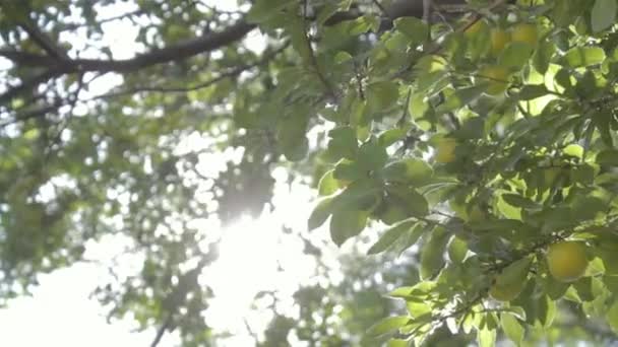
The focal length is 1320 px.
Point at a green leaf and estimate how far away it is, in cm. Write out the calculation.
Position in the image: (433, 254)
Edges: (425, 279), (441, 228)
Size in pixels = sqrt((441 - 425)**2 + (279 - 228)**2) = 53 px
Real size ~ 4.4 cm
Depth = focal length * real size / size in pixels = 1320 * 4.4 / 53 = 109.6 cm
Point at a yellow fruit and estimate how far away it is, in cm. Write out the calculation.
Position in the image: (567, 261)
Edges: (561, 281), (572, 241)
Size in pixels = sqrt((572 - 561)**2 + (281 - 241)**2) = 41 px
Real size ~ 3.1 cm
Depth = focal length * real size / size in pixels = 1320 * 3.1 / 41 = 99.8 cm
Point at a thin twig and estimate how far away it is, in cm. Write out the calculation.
Position in the image: (201, 84)
Edges: (81, 100), (289, 44)
Size in pixels = sqrt((289 - 81)**2 + (100 - 44)**2) = 215 px
Real size ~ 31.3 cm
Depth = focal length * real size / size in pixels = 1320 * 31.3 / 215 = 192.2 cm
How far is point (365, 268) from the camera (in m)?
2.43
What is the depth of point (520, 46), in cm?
100.8
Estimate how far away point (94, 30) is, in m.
1.81
